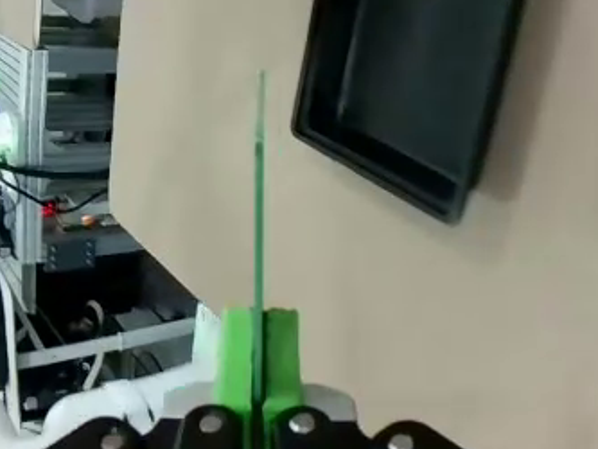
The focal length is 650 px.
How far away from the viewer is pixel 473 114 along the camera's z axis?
0.300 m

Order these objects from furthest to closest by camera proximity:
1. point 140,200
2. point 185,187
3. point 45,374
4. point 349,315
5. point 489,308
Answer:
point 45,374 → point 140,200 → point 185,187 → point 349,315 → point 489,308

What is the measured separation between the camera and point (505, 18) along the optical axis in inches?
10.96

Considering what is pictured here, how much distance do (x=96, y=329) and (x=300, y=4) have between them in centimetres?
235.4

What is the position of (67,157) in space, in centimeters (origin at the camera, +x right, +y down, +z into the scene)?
(-62.1, -17.6, 164.3)

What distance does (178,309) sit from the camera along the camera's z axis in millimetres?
2520

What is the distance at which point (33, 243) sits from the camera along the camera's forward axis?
166.6 centimetres

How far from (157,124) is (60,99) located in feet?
5.385

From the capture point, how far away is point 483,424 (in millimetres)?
347

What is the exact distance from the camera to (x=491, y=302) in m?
0.337

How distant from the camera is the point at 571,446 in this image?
301 millimetres

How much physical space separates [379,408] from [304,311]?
9.3 cm

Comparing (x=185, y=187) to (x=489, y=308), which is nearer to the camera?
(x=489, y=308)

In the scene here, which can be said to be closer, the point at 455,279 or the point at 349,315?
the point at 455,279

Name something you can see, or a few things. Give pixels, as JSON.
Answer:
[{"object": "BCB", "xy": [259, 176]}]

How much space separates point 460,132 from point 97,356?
2384 mm

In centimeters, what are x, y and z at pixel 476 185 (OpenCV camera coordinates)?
(9.6, -2.0, 33.6)

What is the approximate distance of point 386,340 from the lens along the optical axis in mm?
404
